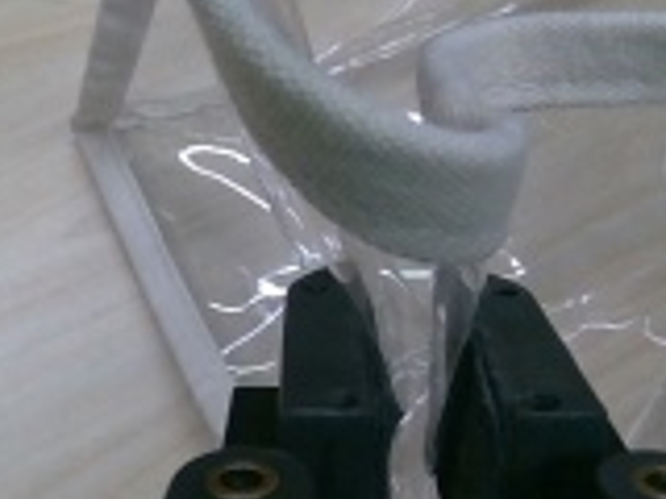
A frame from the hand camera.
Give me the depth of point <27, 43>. 27.0 centimetres
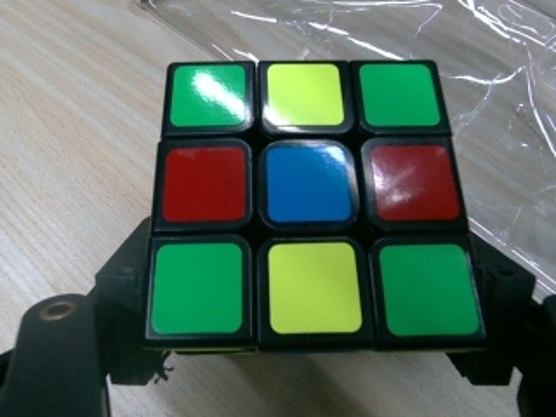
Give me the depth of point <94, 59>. 14.8 centimetres
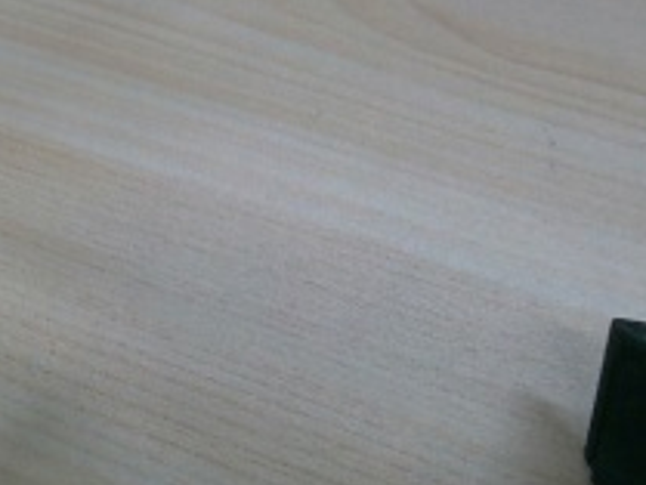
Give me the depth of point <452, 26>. 14.5 centimetres
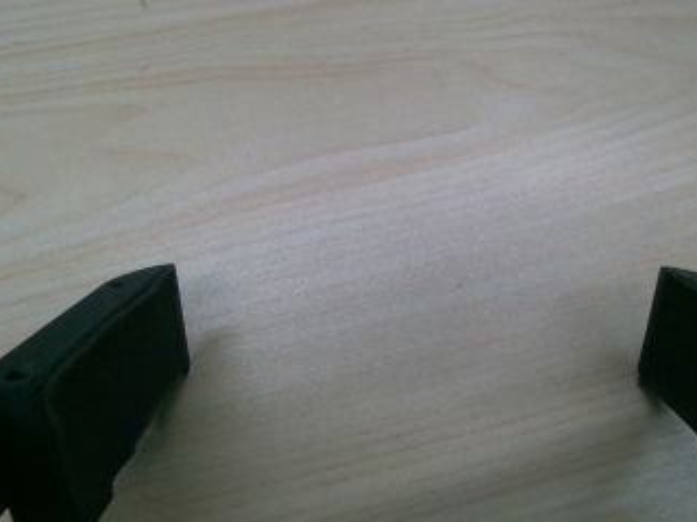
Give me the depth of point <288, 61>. 14.0 centimetres
